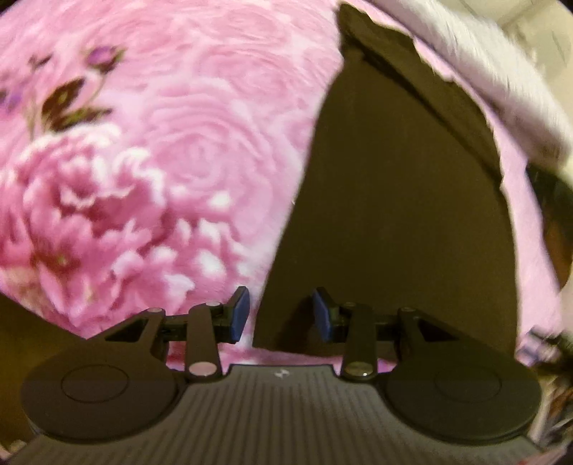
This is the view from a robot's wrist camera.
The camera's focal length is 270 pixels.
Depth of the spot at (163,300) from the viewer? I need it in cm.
roughly 14.1cm
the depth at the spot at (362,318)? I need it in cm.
roughly 9.2cm
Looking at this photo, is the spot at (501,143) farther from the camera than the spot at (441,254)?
yes
